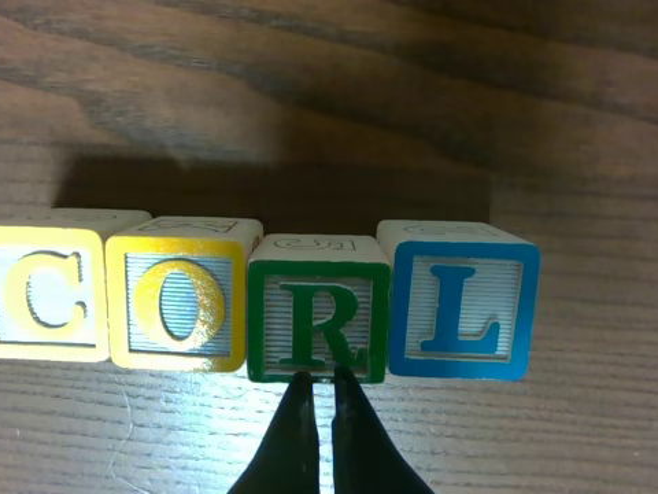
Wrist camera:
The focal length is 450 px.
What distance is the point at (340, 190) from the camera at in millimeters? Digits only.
119

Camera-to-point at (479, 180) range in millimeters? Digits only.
119

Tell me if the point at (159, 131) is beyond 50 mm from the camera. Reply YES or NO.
YES

